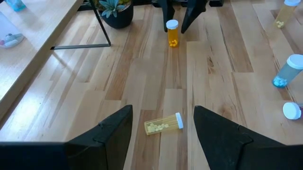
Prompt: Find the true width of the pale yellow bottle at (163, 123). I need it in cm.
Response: 2.5 cm.

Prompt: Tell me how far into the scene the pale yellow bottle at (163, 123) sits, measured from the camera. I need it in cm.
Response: 27.3 cm.

